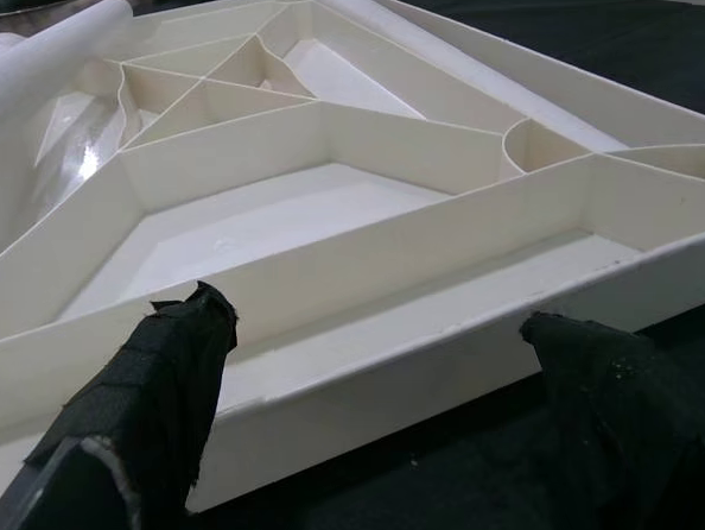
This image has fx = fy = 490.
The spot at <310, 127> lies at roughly 25cm from the camera.
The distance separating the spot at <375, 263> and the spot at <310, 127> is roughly 11cm.
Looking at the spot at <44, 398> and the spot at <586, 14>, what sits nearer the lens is the spot at <44, 398>.
